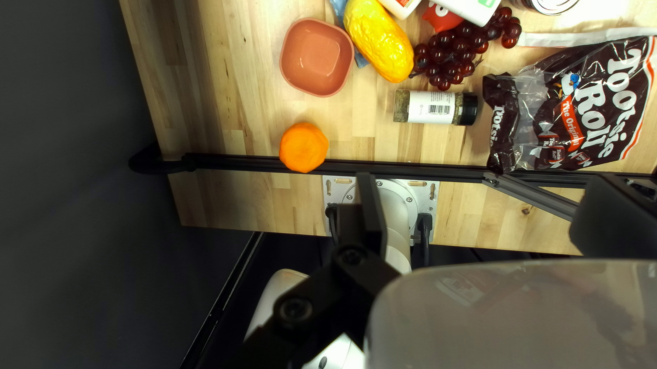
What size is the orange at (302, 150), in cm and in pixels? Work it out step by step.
Physical size ≈ 7.3 cm
Edges: (296, 171), (310, 123)
Size in the image = √((310 − 296)² + (171 − 123)²) = 50 px
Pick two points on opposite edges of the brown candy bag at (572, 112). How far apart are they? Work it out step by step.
Physical size ≈ 15.5 cm
Edges: (563, 49), (581, 167)
Size in the image = √((581 − 563)² + (167 − 49)²) = 119 px
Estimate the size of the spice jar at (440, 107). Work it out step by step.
Physical size ≈ 10.6 cm
Edges: (394, 105), (477, 109)
Size in the image = √((477 − 394)² + (109 − 105)²) = 83 px
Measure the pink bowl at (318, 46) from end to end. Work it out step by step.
Physical size ≈ 9.5 cm
Edges: (304, 92), (327, 23)
Size in the image = √((327 − 304)² + (92 − 23)²) = 73 px
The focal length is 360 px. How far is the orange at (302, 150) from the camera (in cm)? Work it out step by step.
Distance from the camera = focal length × physical size / size in the image = 360 × 7.3 / 50 = 52.6 cm
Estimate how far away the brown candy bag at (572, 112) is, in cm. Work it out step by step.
Distance from the camera = focal length × physical size / size in the image = 360 × 15.5 / 119 = 46.9 cm
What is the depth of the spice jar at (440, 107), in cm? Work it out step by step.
Distance from the camera = focal length × physical size / size in the image = 360 × 10.6 / 83 = 46.0 cm
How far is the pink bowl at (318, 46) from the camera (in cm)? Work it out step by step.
Distance from the camera = focal length × physical size / size in the image = 360 × 9.5 / 73 = 46.8 cm
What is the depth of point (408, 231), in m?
0.499
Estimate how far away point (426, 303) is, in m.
0.071
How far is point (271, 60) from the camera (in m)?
0.522
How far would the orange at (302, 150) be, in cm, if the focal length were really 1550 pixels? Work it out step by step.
Distance from the camera = focal length × physical size / size in the image = 1550 × 7.3 / 50 = 226.3 cm
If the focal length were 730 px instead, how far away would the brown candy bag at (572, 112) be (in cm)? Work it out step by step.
Distance from the camera = focal length × physical size / size in the image = 730 × 15.5 / 119 = 95.1 cm
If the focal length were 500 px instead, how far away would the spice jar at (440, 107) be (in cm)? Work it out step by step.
Distance from the camera = focal length × physical size / size in the image = 500 × 10.6 / 83 = 63.9 cm
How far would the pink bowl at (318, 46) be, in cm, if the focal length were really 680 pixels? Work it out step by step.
Distance from the camera = focal length × physical size / size in the image = 680 × 9.5 / 73 = 88.5 cm
